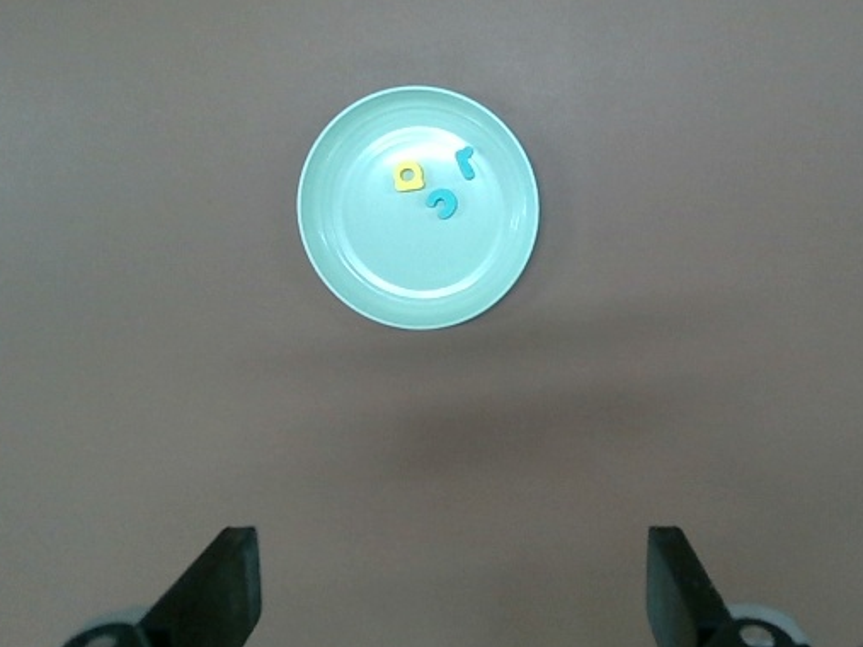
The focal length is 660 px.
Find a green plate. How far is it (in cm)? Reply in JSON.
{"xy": [426, 257], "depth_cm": 55.8}
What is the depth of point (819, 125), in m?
0.549
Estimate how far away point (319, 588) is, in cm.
61.6
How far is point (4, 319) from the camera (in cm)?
57.7
